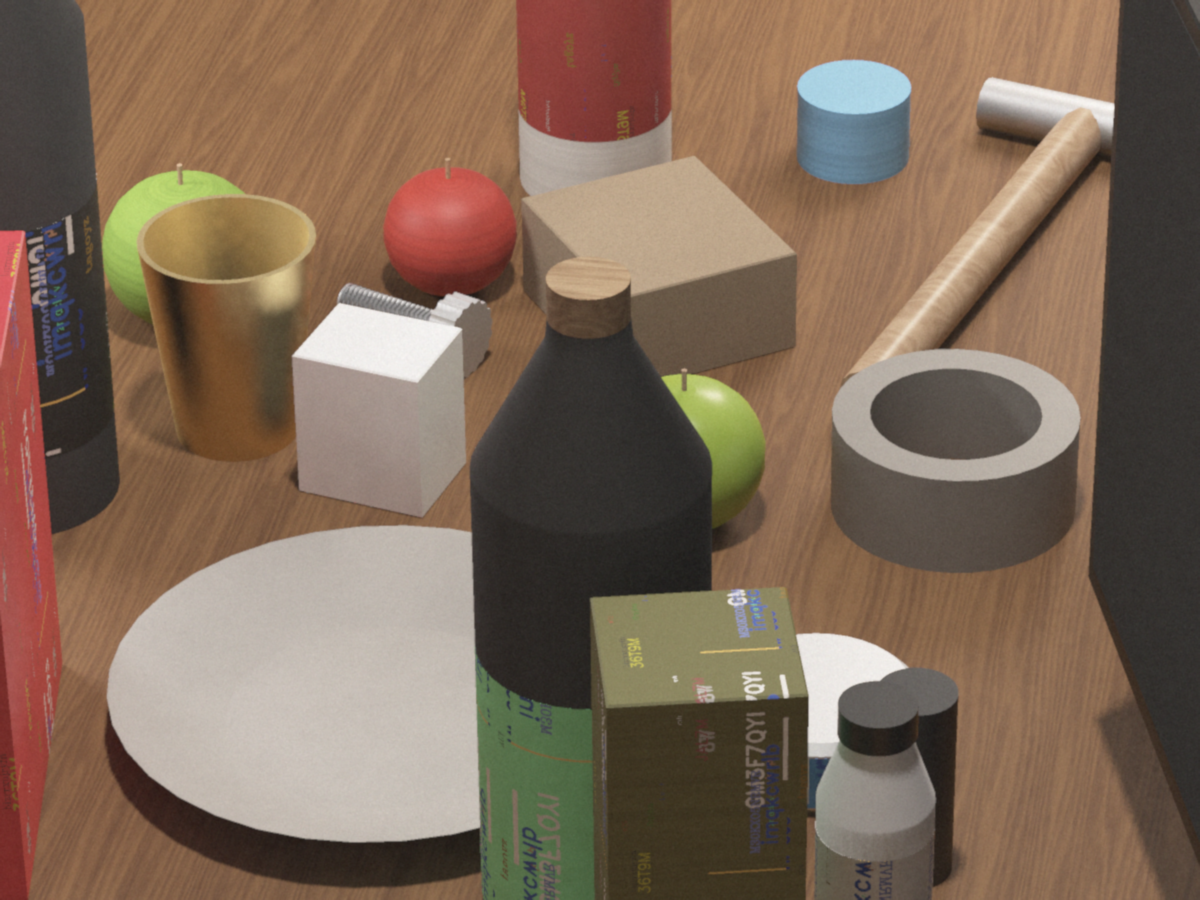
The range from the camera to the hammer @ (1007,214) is 2.3 meters.
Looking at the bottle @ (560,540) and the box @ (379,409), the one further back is the box.
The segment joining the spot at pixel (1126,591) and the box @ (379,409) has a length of 0.4 meters.
